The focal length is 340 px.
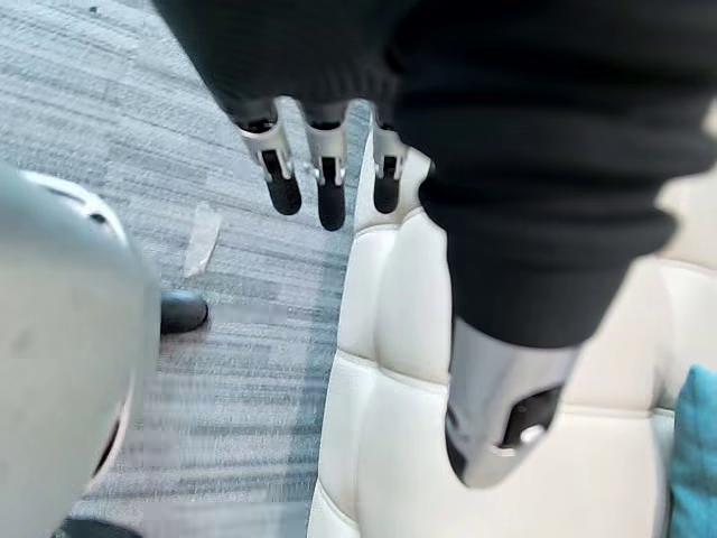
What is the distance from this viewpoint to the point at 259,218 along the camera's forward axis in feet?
2.060

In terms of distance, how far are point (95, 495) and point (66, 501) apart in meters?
0.391

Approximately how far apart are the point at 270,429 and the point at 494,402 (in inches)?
24.47

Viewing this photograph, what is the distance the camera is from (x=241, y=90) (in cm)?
7.9

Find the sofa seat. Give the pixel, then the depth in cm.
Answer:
[391,370], 39.1 cm

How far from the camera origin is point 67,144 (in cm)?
52.2

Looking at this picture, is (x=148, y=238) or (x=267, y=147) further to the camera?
(x=148, y=238)

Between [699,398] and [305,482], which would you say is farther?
[305,482]

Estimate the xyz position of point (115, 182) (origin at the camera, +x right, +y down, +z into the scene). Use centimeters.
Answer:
(-40.5, -15.2, 54.1)

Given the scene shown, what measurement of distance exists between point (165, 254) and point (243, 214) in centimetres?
14.5

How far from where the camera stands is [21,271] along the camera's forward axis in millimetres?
159

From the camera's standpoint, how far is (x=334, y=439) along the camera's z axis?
0.521 metres

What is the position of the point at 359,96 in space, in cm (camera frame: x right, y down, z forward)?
(-0.2, -3.9, 7.2)

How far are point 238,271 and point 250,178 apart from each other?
0.575 ft

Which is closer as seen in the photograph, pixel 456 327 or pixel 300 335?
pixel 456 327

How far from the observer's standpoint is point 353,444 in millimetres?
446

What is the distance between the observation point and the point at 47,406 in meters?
0.181

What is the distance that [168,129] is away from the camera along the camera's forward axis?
0.582 meters
